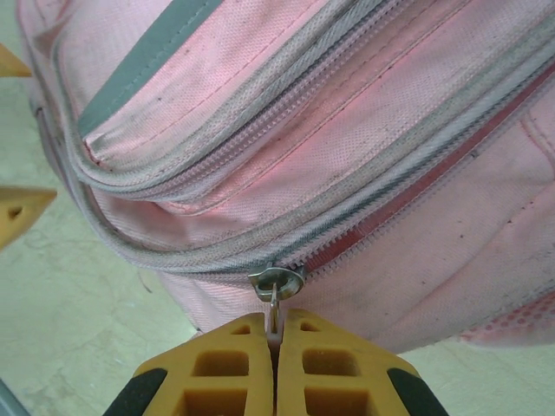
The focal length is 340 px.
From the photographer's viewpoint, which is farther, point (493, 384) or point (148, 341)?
point (148, 341)

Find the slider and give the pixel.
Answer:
(277, 282)

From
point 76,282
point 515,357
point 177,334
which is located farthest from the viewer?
point 76,282

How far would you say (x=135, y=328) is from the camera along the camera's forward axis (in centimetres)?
28.2

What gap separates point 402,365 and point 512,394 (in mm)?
164

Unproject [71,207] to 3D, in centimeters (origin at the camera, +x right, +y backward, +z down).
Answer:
(-20.3, -33.8, 0.2)

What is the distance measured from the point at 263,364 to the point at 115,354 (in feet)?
0.900

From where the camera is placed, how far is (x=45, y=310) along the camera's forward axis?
1.081 ft

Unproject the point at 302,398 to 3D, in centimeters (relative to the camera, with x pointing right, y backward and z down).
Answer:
(0.4, -5.5, 3.1)

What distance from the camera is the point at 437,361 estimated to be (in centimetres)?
19.2

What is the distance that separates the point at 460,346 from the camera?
18.9 centimetres

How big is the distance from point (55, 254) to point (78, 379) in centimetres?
12.0

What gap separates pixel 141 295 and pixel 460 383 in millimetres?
237

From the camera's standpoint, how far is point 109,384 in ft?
0.930

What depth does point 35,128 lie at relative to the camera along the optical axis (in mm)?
385

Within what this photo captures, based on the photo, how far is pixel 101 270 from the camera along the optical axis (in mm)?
308

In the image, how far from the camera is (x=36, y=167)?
1.222ft

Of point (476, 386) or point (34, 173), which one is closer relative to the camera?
point (476, 386)
